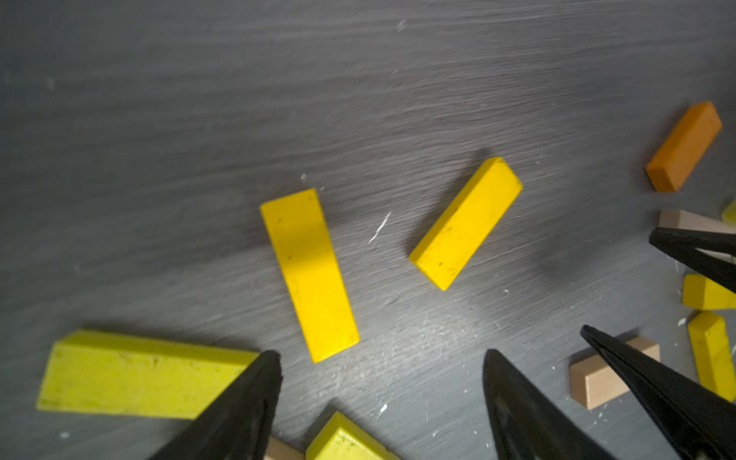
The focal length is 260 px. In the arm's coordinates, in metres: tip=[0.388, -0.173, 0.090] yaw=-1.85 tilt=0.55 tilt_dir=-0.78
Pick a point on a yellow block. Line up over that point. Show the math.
Yellow block: pixel (309, 274)
Going straight down, the gripper lands at: (346, 313)
Error right in the image ~ -0.022 m
Error up in the image ~ 0.023 m
Image right, in the arm's axes = (cos(yaw), sin(yaw)) = (cos(-1.85), sin(-1.85)) = (-0.276, -0.961)
Image up, in the arm's axes = (-sin(yaw), cos(yaw)) = (0.961, -0.276)
Move = error right * image right + error up * image up = -0.022 * (-0.276, -0.961) + 0.023 * (0.961, -0.276) = (0.028, 0.015) m
New position = tip + move = (0.388, -0.173) + (0.028, 0.015) = (0.416, -0.158) m
Distance to move = sqrt(0.028**2 + 0.015**2) = 0.032 m
Already lined up (within 0.02 m)? 0.032 >= 0.02, so no
